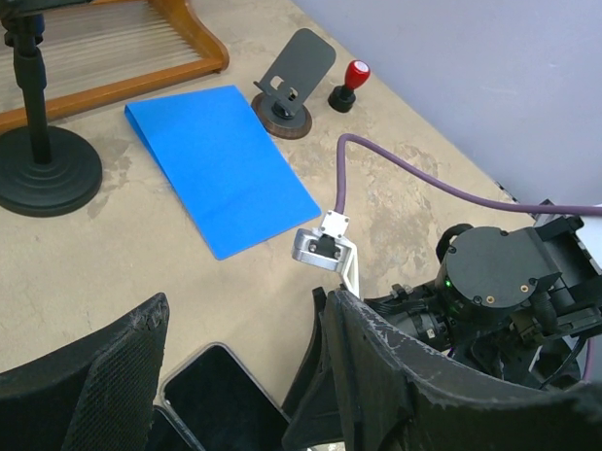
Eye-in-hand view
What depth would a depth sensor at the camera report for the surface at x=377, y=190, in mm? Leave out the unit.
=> 607
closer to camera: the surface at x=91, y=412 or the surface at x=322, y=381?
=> surface at x=91, y=412
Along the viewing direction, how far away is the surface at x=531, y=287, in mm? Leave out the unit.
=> 264
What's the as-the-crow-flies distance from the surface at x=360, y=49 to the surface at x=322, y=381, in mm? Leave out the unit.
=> 706
